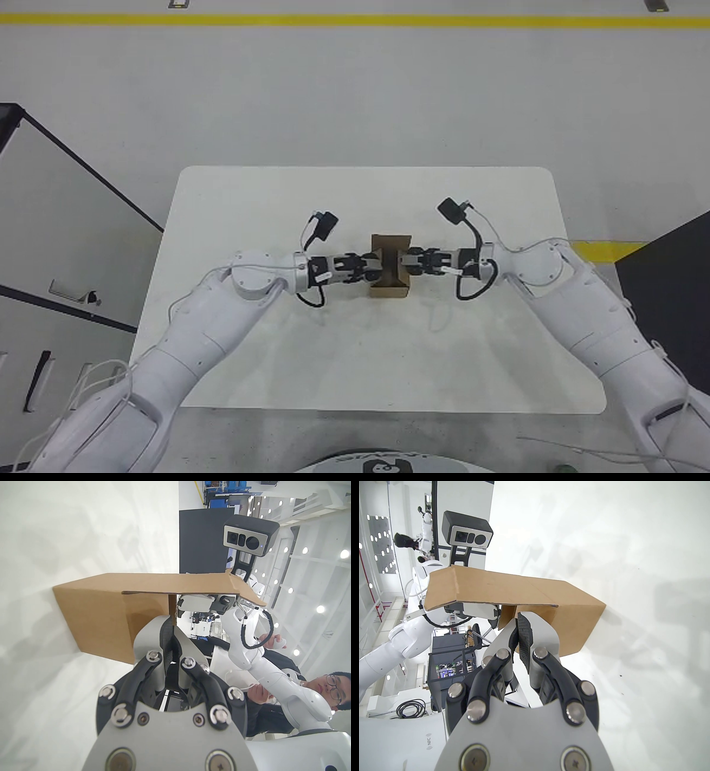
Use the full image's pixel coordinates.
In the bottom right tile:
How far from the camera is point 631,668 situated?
0.449 ft

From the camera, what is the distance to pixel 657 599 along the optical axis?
0.115 m

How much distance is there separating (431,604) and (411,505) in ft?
20.845

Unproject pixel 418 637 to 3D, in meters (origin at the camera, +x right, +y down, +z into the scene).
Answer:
(-0.312, 0.050, 0.360)

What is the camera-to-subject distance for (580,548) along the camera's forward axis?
183 mm

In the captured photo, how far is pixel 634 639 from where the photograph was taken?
0.438 feet

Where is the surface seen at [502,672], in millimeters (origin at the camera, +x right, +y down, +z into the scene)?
(-17, 33, 83)

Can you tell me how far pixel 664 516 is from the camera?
0.338ft

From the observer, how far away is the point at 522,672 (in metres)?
0.360

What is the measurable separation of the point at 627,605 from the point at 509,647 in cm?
13.3

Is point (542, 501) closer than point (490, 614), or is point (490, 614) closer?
point (490, 614)

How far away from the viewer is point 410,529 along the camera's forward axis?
404.5 cm

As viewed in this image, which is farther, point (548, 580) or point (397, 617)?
point (397, 617)

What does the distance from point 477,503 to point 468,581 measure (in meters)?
0.826

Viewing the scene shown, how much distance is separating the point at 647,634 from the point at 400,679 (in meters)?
6.969

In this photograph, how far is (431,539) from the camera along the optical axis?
1.515 meters

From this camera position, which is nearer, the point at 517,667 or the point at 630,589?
the point at 630,589
